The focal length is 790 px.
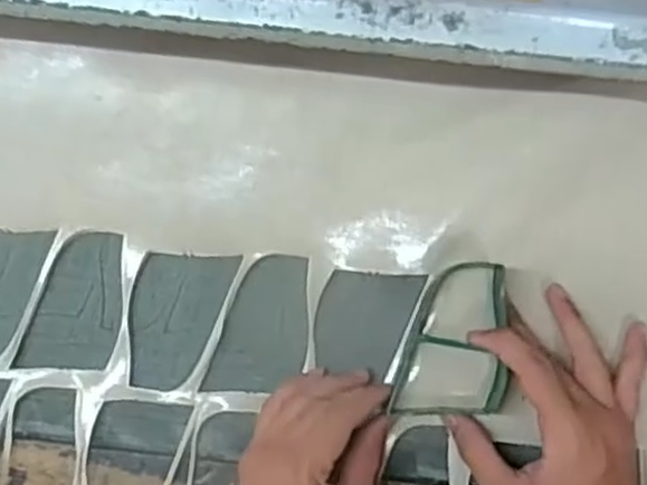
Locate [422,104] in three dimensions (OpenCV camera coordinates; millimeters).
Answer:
(64, -89, 510)

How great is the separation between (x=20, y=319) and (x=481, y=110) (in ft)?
1.068

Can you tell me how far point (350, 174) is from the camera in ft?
1.662

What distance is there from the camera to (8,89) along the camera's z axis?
51.8 cm

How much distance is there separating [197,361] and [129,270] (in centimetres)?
7.3

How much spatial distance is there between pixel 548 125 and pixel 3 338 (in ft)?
1.238

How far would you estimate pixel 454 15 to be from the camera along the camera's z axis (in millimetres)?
427

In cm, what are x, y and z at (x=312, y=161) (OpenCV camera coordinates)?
(-0.7, -5.2, 50.8)

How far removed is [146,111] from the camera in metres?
0.513

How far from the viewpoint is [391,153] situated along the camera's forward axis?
50.8 centimetres

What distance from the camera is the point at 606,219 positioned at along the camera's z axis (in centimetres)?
51.3

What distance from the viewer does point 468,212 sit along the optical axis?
510 millimetres

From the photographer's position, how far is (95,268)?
1.662 ft

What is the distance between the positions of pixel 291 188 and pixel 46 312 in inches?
6.98

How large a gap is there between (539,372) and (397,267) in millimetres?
109

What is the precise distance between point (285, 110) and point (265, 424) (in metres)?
0.198

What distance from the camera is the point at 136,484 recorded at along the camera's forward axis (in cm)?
50.6

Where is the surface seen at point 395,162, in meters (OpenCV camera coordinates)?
(0.046, -0.051, 0.507)
